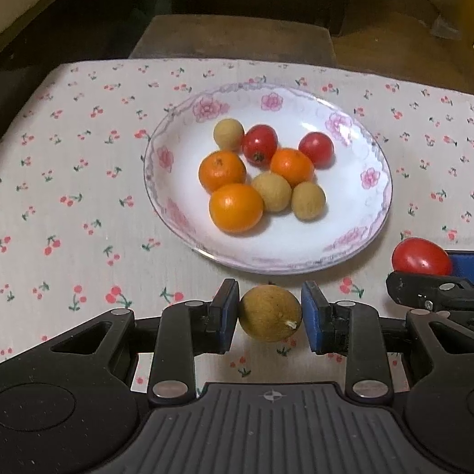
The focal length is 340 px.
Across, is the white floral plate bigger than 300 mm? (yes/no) No.
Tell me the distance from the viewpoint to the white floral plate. 239 mm.
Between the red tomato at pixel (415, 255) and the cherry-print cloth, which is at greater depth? The cherry-print cloth.
